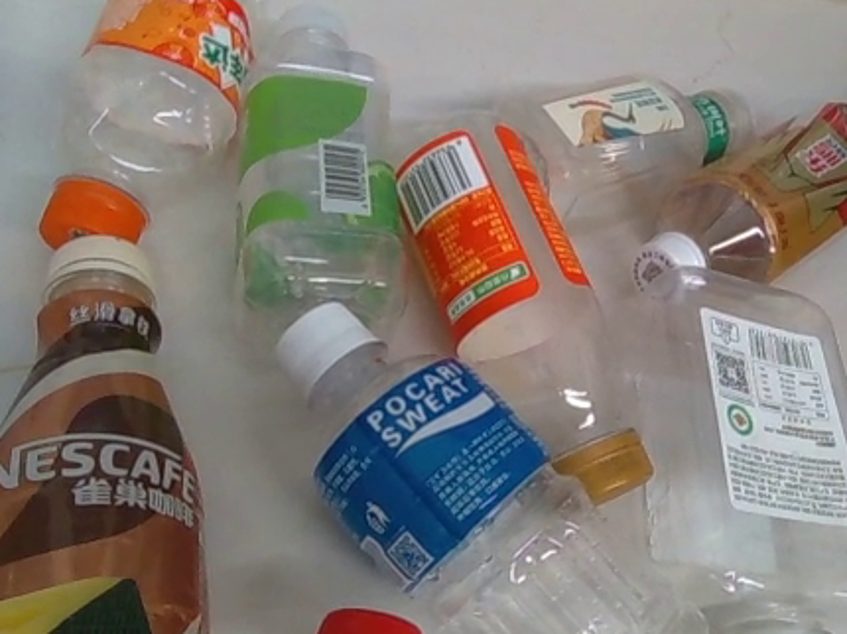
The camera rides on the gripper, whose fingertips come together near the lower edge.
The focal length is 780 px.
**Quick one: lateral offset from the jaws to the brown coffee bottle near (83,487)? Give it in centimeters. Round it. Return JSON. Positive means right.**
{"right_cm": -11}

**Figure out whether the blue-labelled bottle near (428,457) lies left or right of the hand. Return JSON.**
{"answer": "left"}

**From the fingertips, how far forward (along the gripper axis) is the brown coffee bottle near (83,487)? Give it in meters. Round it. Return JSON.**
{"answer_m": 0.08}

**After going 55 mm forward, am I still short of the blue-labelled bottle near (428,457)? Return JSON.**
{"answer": true}

